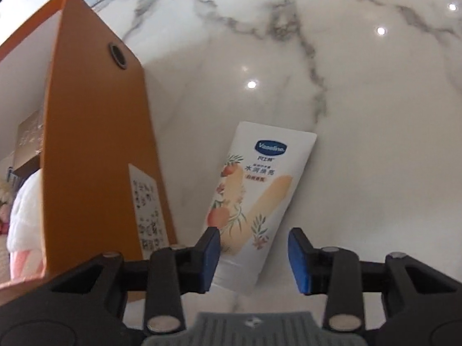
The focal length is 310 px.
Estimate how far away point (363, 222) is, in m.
0.180
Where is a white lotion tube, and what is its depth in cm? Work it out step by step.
Pixel: (256, 189)
Opposite edges: (215, 192), (281, 219)
Apparent size = √((281 − 215)² + (219 − 192)²) = 71 px
Real size ≈ 4.5 cm
Distance from the camera = focal length × real size ÷ apparent size = 310 × 4.5 ÷ 71 = 19.6 cm
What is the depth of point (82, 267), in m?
0.077
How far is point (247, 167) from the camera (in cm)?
19.9
